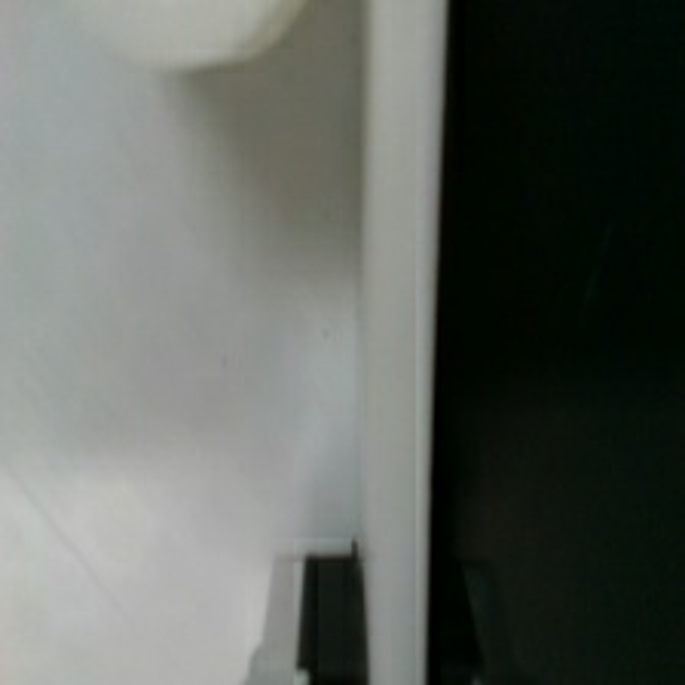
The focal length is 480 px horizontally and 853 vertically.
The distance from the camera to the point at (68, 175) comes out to seven centimetres.
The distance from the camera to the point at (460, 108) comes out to seven centimetres.
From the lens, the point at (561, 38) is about six centimetres away.
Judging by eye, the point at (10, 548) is eight centimetres from the camera.
